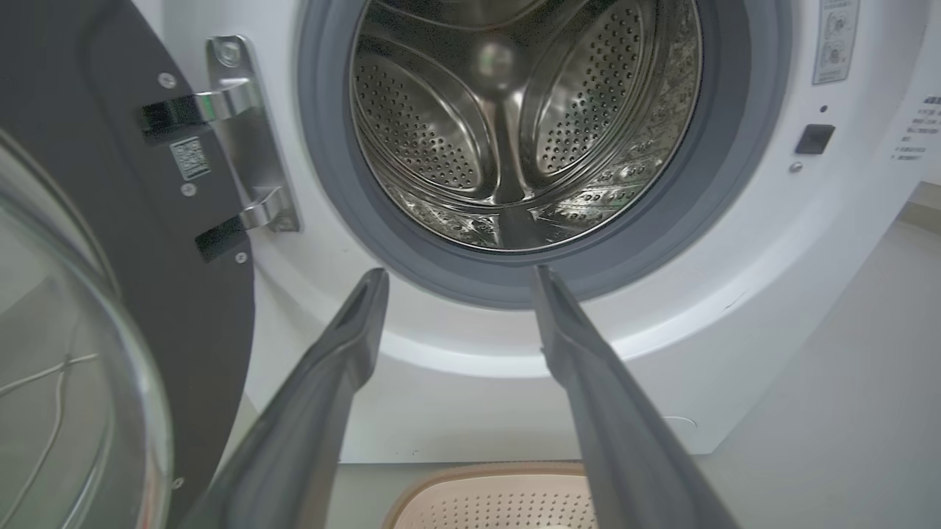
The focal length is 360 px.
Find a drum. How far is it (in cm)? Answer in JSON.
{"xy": [514, 124], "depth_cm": 63.2}
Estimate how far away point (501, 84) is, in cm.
59.2
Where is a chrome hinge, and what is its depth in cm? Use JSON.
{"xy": [243, 139], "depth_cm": 25.3}
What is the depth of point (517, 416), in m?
0.440
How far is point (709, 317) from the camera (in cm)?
34.8
